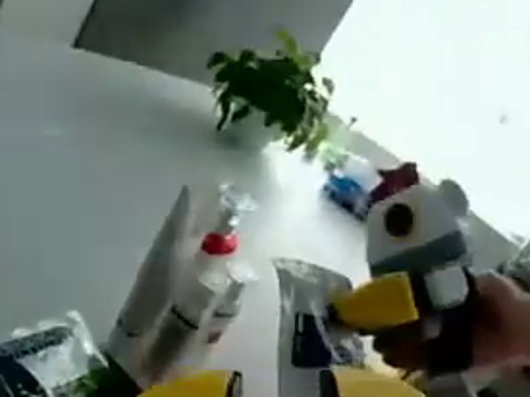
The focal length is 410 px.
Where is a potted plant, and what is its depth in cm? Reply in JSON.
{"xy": [274, 97], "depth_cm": 107.6}
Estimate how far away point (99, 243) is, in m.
0.45
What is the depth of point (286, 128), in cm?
112.7
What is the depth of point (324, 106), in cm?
116.9
